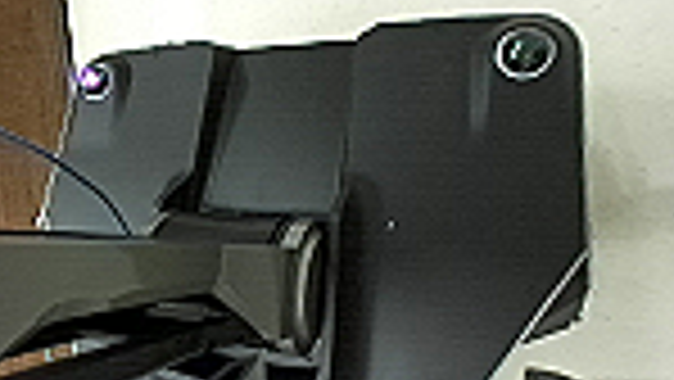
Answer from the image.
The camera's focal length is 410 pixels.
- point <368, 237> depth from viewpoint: 398mm
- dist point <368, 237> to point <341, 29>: 488mm
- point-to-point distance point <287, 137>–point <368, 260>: 190mm
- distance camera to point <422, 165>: 404mm
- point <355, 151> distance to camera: 423mm
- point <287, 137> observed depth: 497mm
